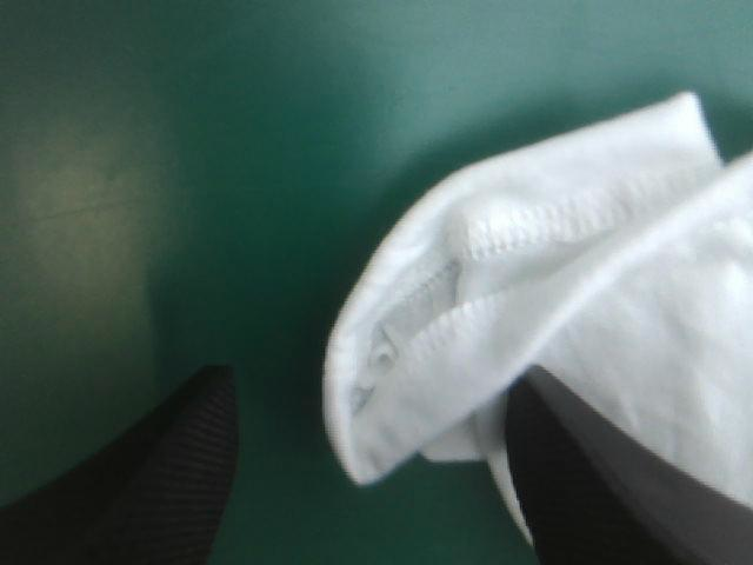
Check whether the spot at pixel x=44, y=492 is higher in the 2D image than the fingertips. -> No.
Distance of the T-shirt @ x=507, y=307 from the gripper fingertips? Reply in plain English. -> That's about 0.033 m.
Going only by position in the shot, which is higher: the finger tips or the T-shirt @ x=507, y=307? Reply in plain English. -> In the shot, the T-shirt @ x=507, y=307 appears higher than the finger tips.
